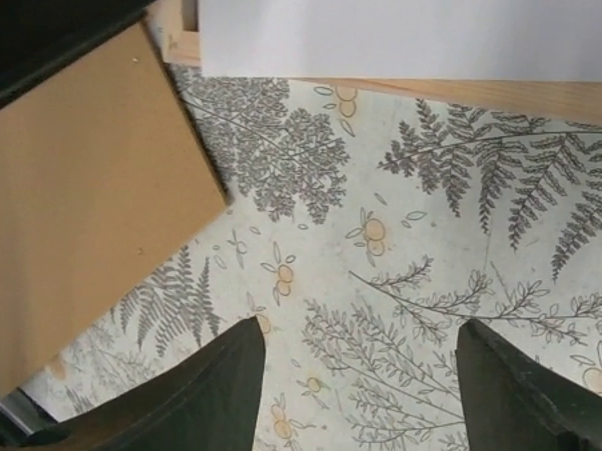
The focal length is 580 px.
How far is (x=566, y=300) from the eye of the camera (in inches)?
7.73

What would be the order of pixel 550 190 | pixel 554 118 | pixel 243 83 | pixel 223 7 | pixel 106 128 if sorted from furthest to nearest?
1. pixel 106 128
2. pixel 243 83
3. pixel 223 7
4. pixel 550 190
5. pixel 554 118

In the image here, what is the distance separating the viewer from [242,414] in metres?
0.123

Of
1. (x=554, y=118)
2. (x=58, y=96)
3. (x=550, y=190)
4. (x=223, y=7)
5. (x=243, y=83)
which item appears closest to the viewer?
(x=554, y=118)

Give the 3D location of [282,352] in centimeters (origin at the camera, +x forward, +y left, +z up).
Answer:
(30.1, 0.9, -6.7)

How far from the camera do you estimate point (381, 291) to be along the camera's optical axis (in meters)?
0.251

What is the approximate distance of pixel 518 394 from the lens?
0.286ft

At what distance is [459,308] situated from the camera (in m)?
0.226

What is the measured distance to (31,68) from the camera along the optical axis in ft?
0.559

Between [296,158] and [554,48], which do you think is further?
[296,158]

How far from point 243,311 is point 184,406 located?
228 millimetres

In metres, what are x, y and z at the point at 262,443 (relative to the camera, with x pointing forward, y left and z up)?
(0.329, 0.022, -0.126)

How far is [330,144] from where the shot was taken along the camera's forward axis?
10.03 inches

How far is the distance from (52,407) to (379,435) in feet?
1.153

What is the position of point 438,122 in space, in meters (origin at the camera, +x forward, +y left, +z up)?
(0.218, -0.053, 0.039)

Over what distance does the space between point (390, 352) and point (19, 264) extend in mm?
344

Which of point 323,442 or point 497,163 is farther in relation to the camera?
point 323,442

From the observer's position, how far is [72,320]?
439 mm

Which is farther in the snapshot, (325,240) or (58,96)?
(58,96)

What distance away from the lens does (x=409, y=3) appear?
0.705 ft

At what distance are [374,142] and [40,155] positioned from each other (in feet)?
0.900

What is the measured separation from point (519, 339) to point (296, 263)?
0.372ft

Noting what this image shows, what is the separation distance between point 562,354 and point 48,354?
16.17 inches
